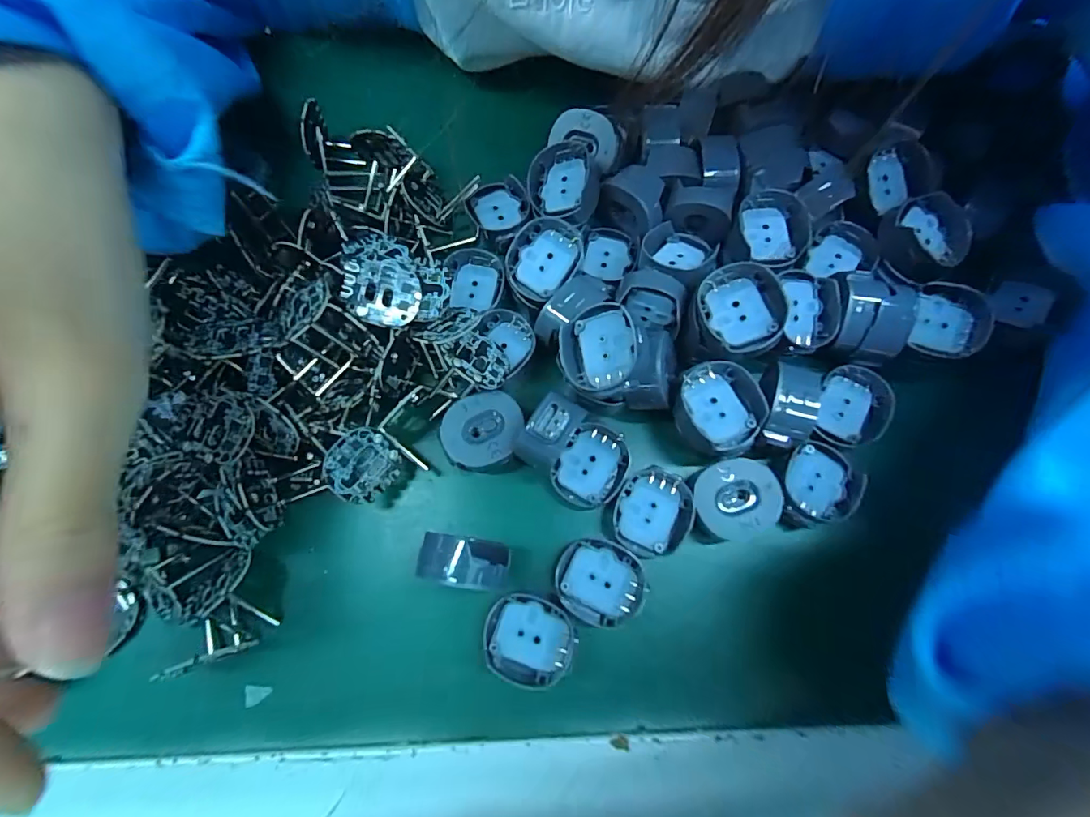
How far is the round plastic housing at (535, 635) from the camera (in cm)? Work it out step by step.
Edge pixels: (529, 594), (529, 688)
Actual size ≈ 3.1 cm
Size in pixels = 688 - 594 = 94 px
Focal length ≈ 460 px
Distance = focal length × actual size / size in pixels = 460 × 3.1 / 94 = 15.2 cm
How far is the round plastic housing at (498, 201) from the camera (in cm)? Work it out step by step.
Edge pixels: (470, 215), (528, 198)
Actual size ≈ 2.5 cm
Size in pixels = √((528 - 470)² + (215 - 198)²) = 60 px
Distance = focal length × actual size / size in pixels = 460 × 2.5 / 60 = 19.2 cm
